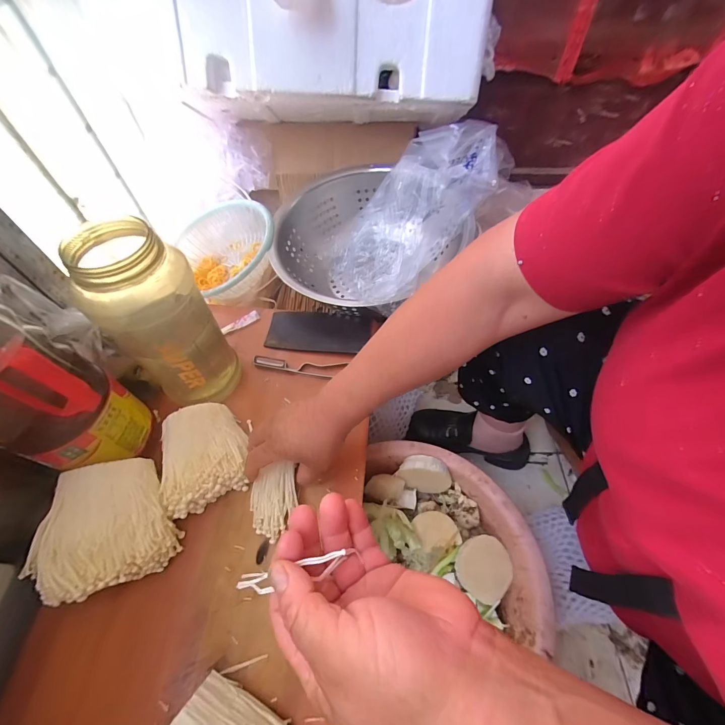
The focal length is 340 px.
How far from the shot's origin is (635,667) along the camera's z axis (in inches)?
21.15

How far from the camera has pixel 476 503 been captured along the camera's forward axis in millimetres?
566

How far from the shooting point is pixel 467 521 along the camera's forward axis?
56.7cm

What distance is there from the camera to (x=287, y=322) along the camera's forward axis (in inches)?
22.98

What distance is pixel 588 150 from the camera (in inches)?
50.09

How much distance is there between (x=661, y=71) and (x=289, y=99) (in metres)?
1.211

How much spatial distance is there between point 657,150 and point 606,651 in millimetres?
728

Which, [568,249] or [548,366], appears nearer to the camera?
[568,249]

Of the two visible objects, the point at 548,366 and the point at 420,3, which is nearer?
the point at 548,366

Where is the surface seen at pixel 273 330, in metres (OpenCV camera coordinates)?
(-0.151, -0.054, 0.573)

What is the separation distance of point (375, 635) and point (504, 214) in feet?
3.558

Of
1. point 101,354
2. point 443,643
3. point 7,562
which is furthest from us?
point 101,354

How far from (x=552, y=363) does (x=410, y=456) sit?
0.955 ft

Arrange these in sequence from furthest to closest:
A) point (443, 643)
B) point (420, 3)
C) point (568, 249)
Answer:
point (420, 3)
point (568, 249)
point (443, 643)

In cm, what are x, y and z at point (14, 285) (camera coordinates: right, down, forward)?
(-39.1, -8.7, 38.2)

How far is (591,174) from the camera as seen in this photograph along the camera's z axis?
0.680 feet

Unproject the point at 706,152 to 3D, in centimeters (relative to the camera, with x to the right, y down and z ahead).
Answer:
(15.7, -9.6, 15.5)

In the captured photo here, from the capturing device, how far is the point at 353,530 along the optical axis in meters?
0.228

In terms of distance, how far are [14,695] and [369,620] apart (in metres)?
0.395

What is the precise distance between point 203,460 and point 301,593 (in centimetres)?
28.6

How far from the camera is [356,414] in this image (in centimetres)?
34.8

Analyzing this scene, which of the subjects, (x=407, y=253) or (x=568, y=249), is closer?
(x=568, y=249)

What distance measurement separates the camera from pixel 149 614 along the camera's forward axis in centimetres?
36.9
